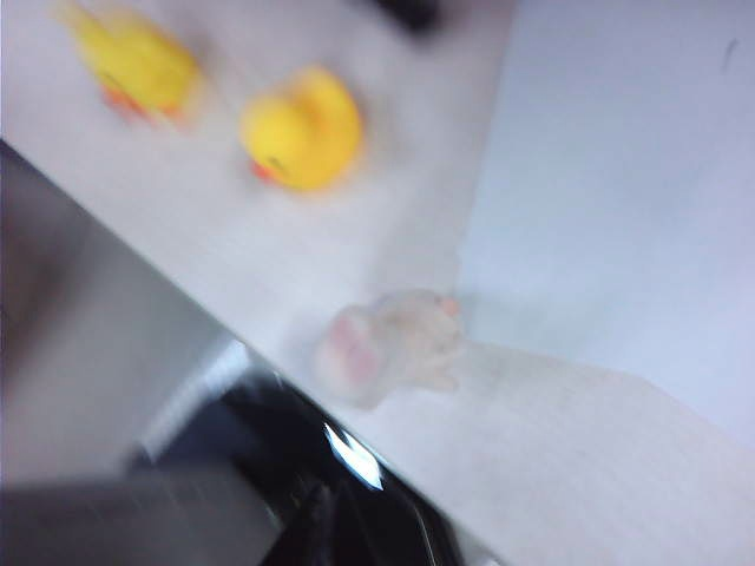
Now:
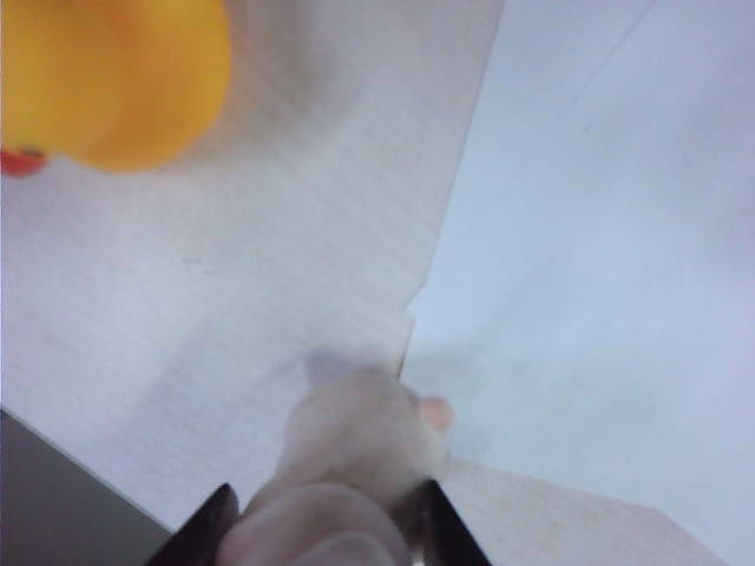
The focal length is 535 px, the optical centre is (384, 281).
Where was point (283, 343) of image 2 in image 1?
[382, 283]
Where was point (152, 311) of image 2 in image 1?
[311, 268]
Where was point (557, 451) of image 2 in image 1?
[556, 345]
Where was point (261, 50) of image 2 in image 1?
[375, 132]
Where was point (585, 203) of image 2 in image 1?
[555, 192]
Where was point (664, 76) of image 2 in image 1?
[592, 122]
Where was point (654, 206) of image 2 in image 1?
[597, 191]
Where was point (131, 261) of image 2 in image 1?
[302, 241]
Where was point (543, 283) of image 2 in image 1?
[535, 239]
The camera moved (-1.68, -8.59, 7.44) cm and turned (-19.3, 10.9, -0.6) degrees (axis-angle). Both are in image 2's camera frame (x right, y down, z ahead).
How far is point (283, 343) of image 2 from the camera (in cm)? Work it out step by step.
In image 1: (382, 283)
Lens distortion: small
Corrected for the turn = (382, 283) rotated by (19.3, -10.9, 0.6) degrees = (276, 93)
Disparity in y = 93 - 343 = -250 px
Pixels from centre = 93 - 281 = -188 px
Depth = (focal length · move down - pixels from centre · move ahead) / disparity = (535 · (-8.59) - (-188) · 7.44) / (-250) = (-4595.65 - (-1398.72)) / (-250) = -3196.93 / (-250) = 12.8 cm
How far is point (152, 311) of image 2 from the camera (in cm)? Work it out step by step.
In image 1: (311, 268)
Lens distortion: small
Corrected for the turn = (311, 268) rotated by (19.3, -10.9, 0.6) degrees = (194, 72)
Disparity in y = 72 - 311 = -239 px
Pixels from centre = 72 - 281 = -209 px
Depth = (focal length · move down - pixels from centre · move ahead) / disparity = (535 · (-8.59) - (-209) · 7.44) / (-239) = (-4595.65 - (-1554.96)) / (-239) = -3040.69 / (-239) = 12.7 cm
